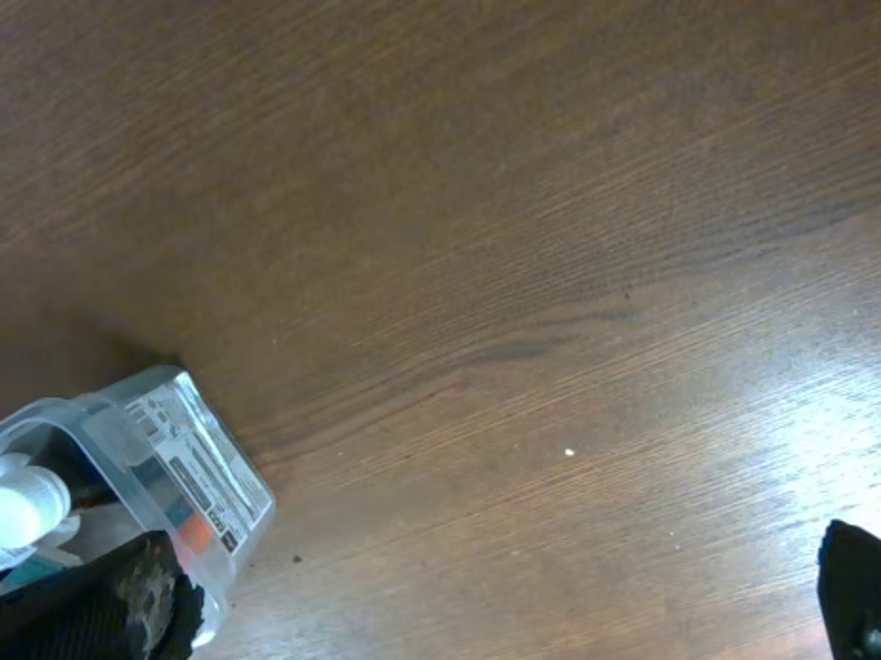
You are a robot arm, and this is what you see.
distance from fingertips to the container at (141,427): 24.9cm
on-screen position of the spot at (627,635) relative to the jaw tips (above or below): below
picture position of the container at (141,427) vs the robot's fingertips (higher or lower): higher
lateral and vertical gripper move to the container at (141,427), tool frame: 15.8cm to the left and 8.5cm down
